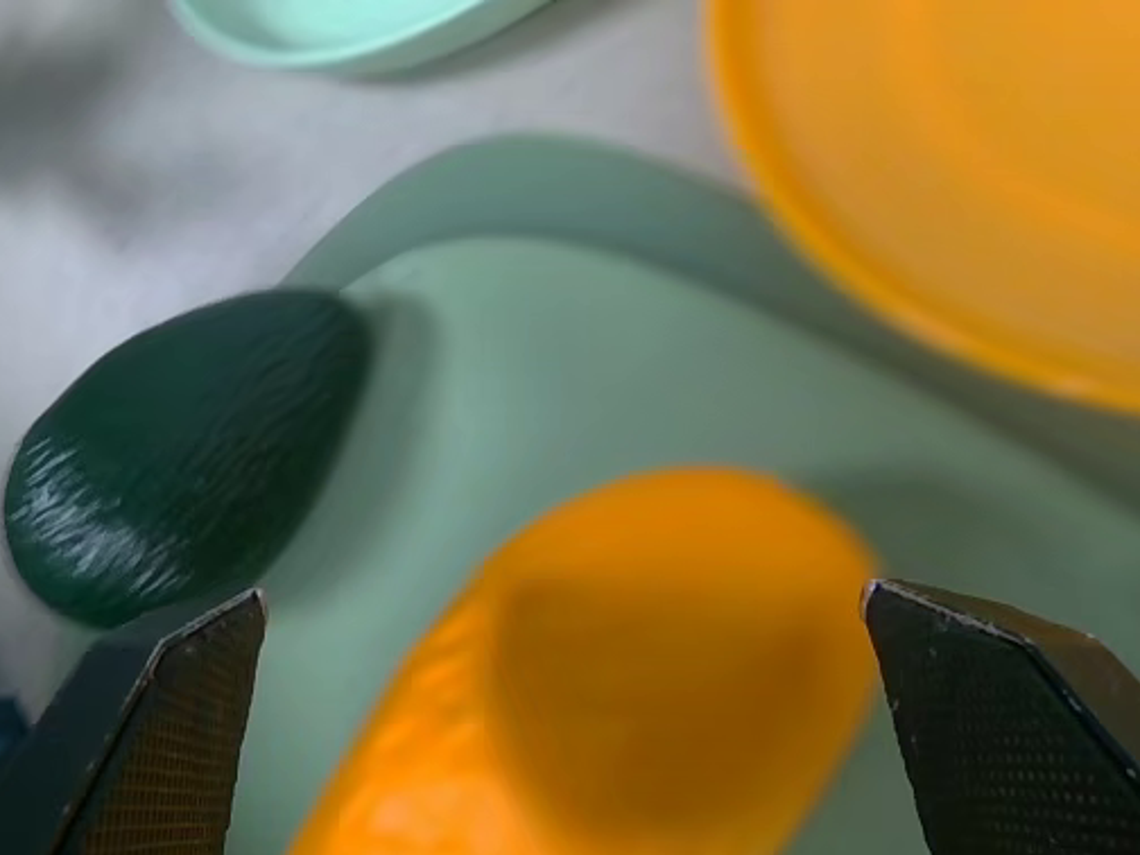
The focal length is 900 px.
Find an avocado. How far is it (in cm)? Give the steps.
Pixel: (163, 480)
Endpoints: (6, 516), (357, 403)
Apparent span = sqrt((357 - 6)^2 + (516 - 403)^2) = 369 px
Physical span ≈ 7.6 cm
Distance = focal length * physical span / apparent span = 900 * 7.6 / 369 = 18.5 cm
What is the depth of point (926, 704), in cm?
8.8
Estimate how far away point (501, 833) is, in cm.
11.6
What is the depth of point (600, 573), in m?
0.121
